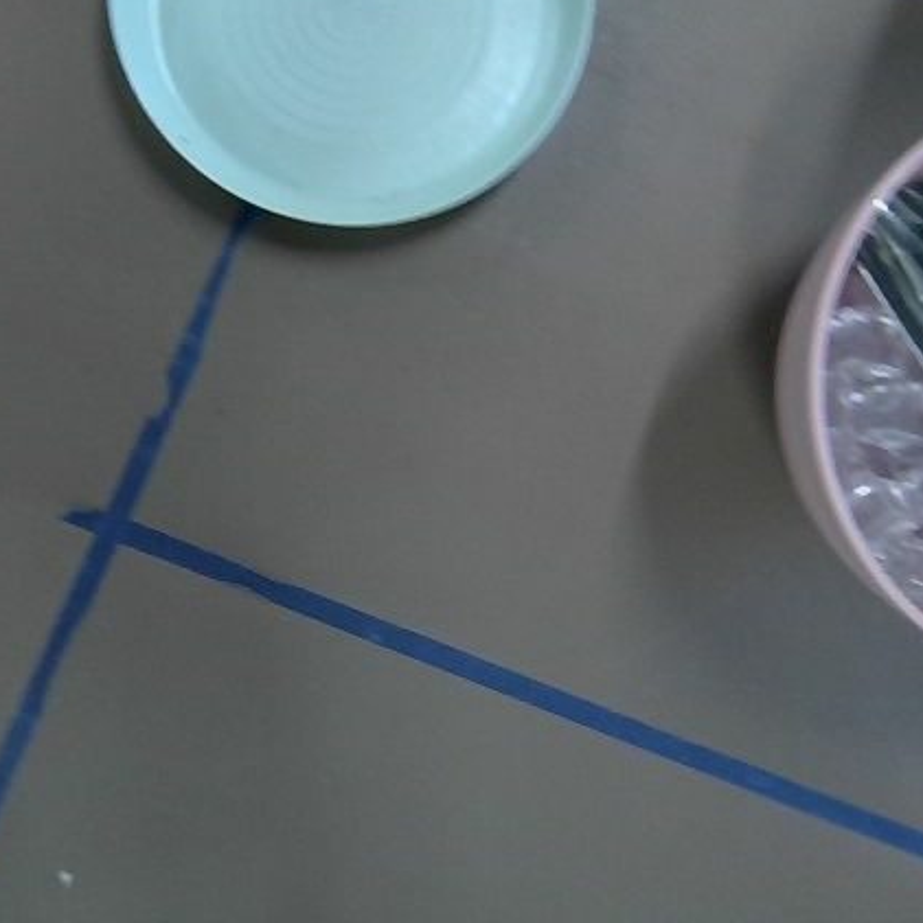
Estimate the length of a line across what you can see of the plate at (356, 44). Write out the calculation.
Actual size: about 18.2 cm
Edge pixels: (117, 48), (588, 48)
Apparent size = 588 - 117 = 471 px
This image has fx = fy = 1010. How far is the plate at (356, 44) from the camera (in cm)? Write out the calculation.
Distance = focal length * actual size / apparent size = 1010 * 18.2 / 471 = 39.0 cm
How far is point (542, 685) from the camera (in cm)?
40.6
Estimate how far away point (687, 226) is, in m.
0.41
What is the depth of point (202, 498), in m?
0.39
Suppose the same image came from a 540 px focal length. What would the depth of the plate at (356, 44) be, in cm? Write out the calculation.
Distance = focal length * actual size / apparent size = 540 * 18.2 / 471 = 20.9 cm
